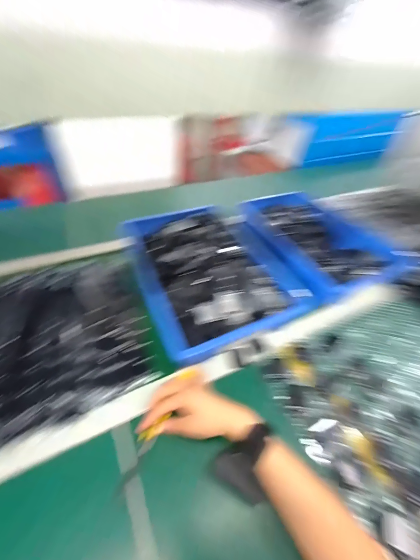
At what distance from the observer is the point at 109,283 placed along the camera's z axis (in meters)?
0.591

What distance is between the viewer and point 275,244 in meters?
0.638

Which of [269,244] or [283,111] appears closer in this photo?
[269,244]

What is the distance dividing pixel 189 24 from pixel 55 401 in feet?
5.523

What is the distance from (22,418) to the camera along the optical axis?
1.138ft

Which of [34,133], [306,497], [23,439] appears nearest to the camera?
[306,497]

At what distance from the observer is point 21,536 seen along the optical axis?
0.310 metres

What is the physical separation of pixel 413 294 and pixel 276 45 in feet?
4.793

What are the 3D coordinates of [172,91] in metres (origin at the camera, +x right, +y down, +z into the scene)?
(-0.216, -1.078, 1.394)

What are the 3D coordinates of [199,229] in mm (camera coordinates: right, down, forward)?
(-27, -129, 622)

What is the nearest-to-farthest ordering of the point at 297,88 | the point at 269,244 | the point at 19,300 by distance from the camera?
the point at 19,300
the point at 269,244
the point at 297,88

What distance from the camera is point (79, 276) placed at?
580 mm

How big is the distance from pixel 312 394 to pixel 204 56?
169.8 centimetres

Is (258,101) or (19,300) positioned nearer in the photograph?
(19,300)

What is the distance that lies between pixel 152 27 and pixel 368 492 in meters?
1.811

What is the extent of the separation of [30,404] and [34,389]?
0.022 meters

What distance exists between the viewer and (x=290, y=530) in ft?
0.967

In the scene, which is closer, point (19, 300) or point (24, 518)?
point (24, 518)

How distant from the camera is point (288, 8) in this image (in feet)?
3.881

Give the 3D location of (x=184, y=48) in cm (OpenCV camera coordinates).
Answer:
(-13.1, -120.9, 127.2)

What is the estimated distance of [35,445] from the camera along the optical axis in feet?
1.143

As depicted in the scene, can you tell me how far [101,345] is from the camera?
447mm

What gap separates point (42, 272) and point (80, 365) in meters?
0.266
